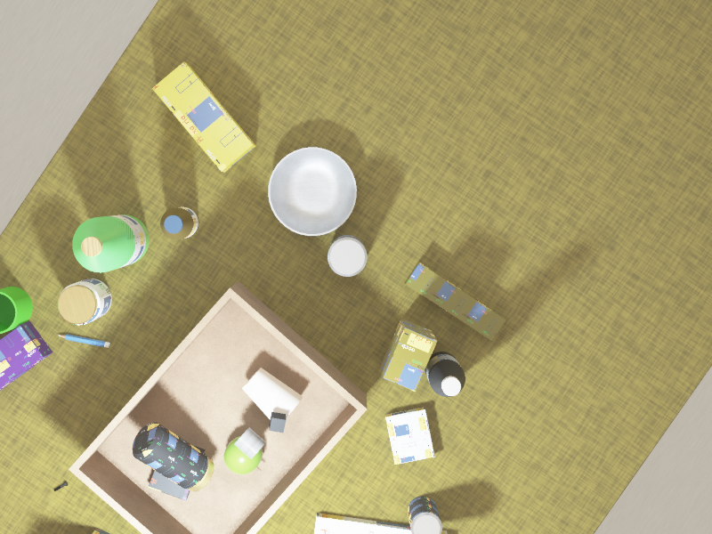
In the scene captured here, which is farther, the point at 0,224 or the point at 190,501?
the point at 0,224

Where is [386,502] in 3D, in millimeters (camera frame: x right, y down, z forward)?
(54, 416, 2464)

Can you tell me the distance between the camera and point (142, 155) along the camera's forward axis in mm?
2430

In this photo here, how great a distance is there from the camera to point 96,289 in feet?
7.67

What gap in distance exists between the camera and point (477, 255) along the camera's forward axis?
2442mm

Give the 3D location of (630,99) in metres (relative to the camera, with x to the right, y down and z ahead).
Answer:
(0.478, -0.292, 2.428)

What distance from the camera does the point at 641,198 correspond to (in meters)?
2.44

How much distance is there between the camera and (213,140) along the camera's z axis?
2.36m

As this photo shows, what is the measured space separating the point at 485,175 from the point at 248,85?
0.44 meters

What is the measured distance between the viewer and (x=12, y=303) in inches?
96.02

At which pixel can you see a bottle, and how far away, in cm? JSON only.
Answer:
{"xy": [109, 242], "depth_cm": 216.6}

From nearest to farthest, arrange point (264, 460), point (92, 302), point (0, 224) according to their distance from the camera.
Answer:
point (92, 302) → point (264, 460) → point (0, 224)

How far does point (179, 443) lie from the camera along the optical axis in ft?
7.68

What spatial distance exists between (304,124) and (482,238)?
0.37 meters

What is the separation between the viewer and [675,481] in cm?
322.5

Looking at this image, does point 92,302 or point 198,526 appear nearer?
point 92,302

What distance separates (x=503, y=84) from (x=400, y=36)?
0.20 metres

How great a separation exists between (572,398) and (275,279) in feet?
1.85

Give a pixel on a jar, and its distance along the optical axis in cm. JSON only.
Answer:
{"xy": [84, 302], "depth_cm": 230.4}
